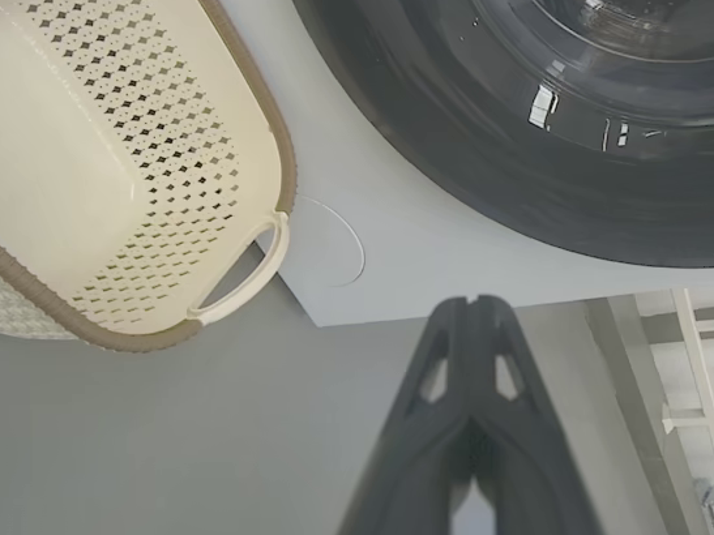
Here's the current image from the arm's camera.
**Along the viewing direction, how far away is the spot at <396, 352>?**
0.804 m

**Taking 1 m as the threshold, is the spot at <99, 433> beyond it from the camera?**
nope

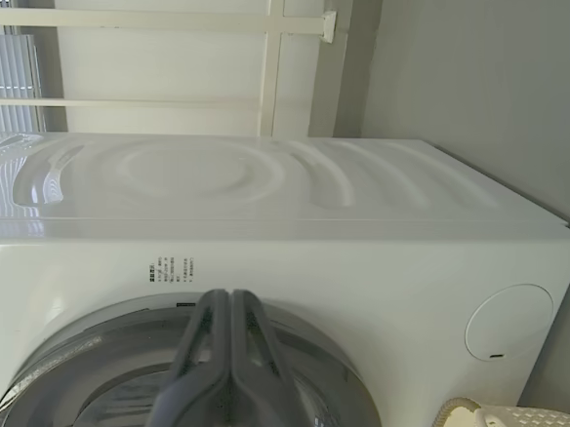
**Along the viewing direction, how far away is the spot at <410, 234>?**
0.518 m

**Taking 0.47 m as the threshold, is the spot at <172, 22> beyond it from the camera?**
yep

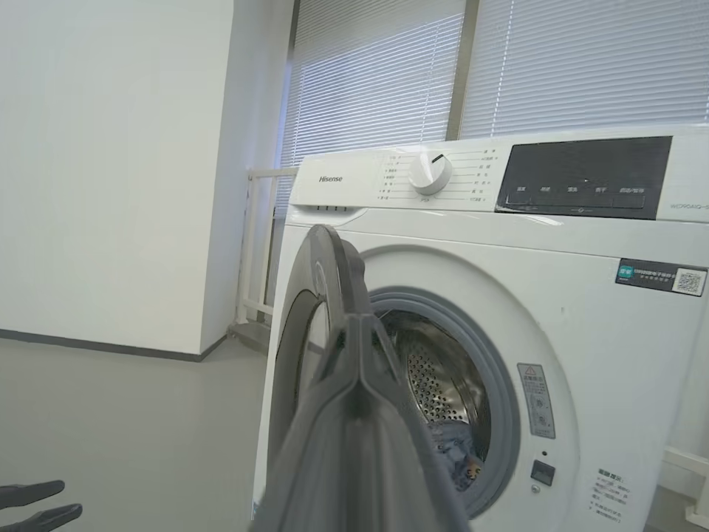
**Along the viewing direction, how far away is the plain white wall at <60, 147>?**
1.354 m

**Taking 0.7 m as the threshold, is the spot at <586, 508> beyond it from the camera?**
nope

